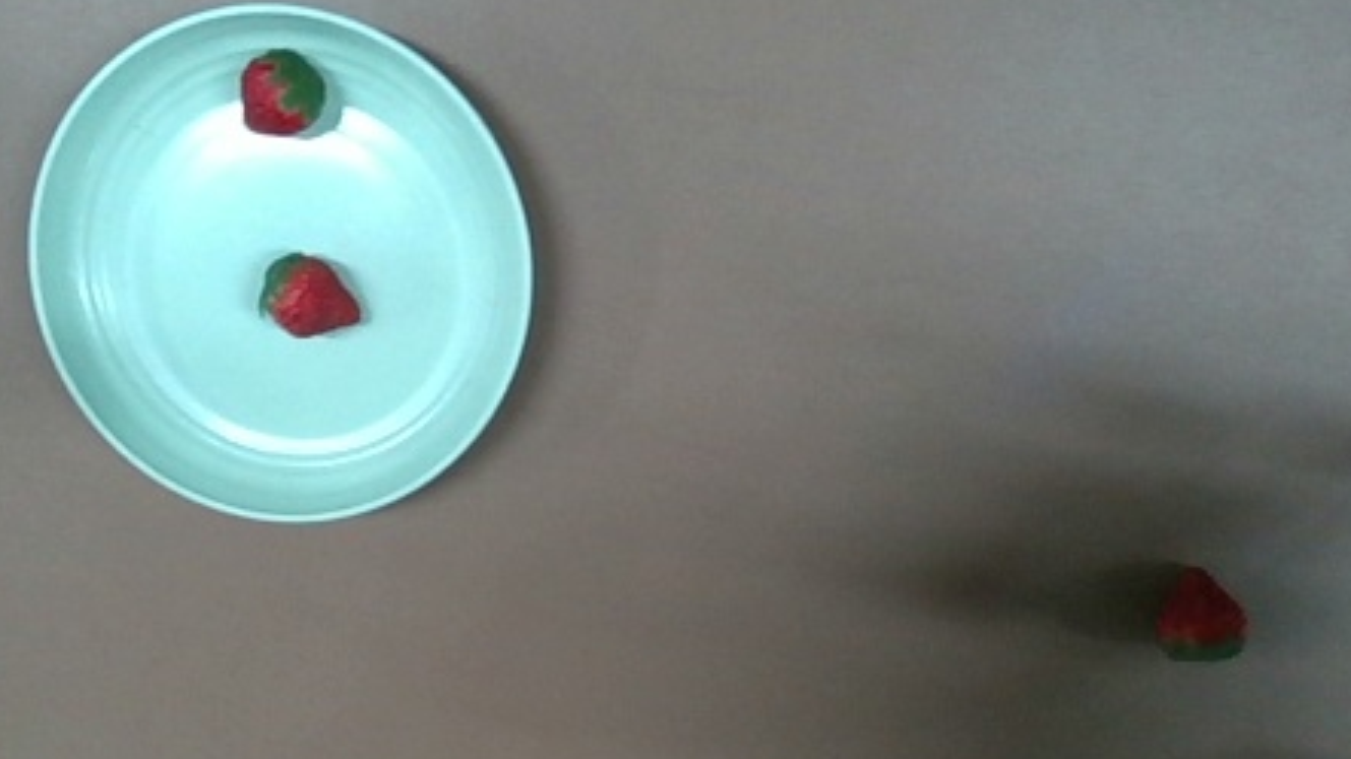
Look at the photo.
Input: Check whether the width of the pale green plate is under 14 centimetres. Yes or no?
Output: no
Input: Find the depth of the pale green plate. Answer in cm. Answer in a sentence.
Output: The distance between the lens and the pale green plate is 48.8 centimetres.
